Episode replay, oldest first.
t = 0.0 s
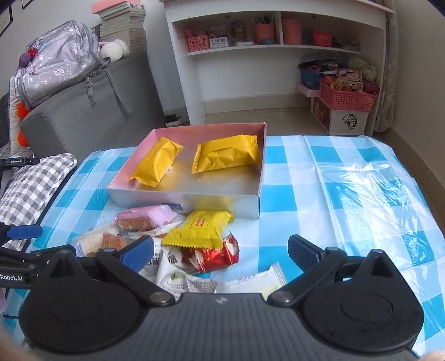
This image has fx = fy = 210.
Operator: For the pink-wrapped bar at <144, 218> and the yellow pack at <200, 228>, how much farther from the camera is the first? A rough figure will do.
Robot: Approximately 44 millimeters
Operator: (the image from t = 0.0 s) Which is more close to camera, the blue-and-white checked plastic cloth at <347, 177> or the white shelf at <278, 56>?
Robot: The blue-and-white checked plastic cloth
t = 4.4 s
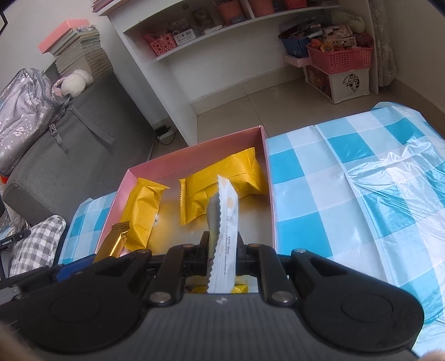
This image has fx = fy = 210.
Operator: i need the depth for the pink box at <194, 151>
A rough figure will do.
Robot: Approximately 308 millimeters
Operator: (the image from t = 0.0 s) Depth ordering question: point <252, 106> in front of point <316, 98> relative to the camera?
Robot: No
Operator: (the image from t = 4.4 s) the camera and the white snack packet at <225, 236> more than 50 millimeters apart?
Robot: Yes
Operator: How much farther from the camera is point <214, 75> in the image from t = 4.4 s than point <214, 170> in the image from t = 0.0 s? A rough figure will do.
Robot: 665 millimeters
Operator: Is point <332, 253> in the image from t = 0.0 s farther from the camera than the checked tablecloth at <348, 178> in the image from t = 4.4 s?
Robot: No
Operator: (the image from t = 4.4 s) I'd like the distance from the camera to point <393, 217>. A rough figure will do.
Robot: Approximately 162 millimeters
